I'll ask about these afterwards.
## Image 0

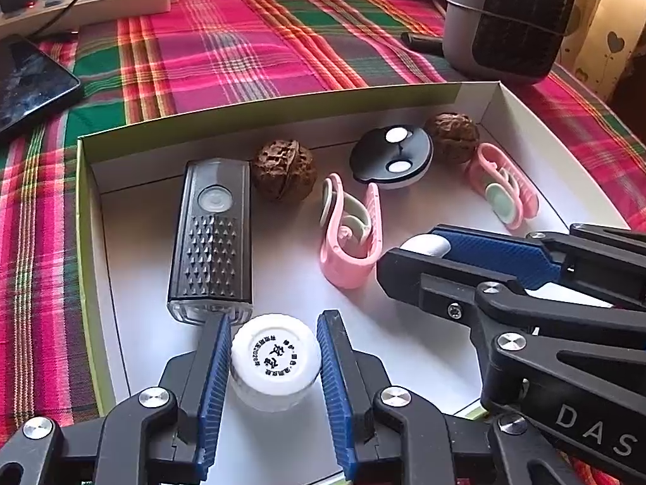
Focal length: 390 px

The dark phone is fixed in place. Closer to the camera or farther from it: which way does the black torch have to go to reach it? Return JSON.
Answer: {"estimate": "farther"}
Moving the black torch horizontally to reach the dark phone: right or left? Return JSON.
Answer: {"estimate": "left"}
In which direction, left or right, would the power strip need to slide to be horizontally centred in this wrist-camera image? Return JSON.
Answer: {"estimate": "right"}
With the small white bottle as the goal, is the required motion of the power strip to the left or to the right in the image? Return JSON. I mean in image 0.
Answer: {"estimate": "right"}
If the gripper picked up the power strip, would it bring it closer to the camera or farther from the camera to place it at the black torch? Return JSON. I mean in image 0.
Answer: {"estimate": "closer"}
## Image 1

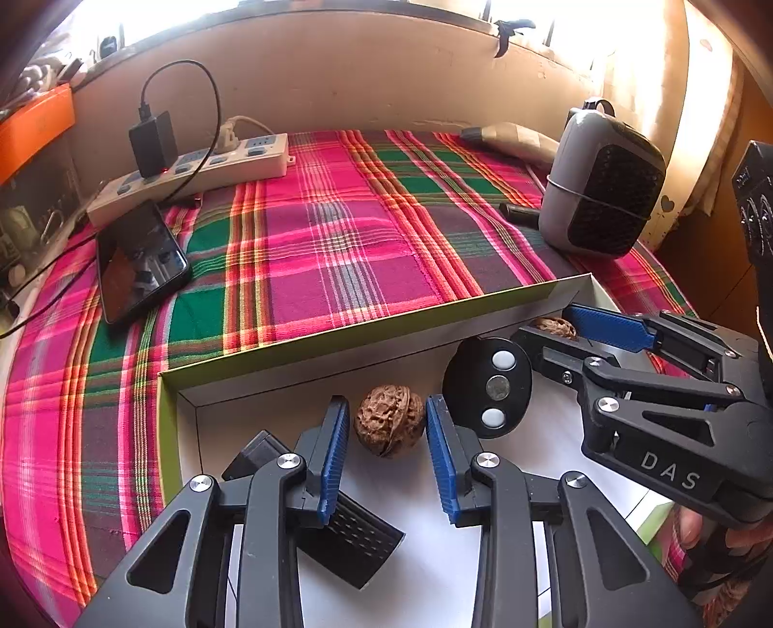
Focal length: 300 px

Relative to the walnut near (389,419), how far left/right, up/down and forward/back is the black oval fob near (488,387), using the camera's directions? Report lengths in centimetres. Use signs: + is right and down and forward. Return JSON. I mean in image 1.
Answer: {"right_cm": 4.3, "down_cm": -0.8, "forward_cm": 1.5}
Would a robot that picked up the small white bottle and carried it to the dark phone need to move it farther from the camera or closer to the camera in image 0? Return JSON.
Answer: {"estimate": "farther"}
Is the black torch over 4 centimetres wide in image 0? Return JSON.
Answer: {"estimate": false}
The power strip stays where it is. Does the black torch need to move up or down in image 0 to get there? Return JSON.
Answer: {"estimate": "up"}
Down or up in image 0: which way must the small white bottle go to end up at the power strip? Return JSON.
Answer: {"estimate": "up"}
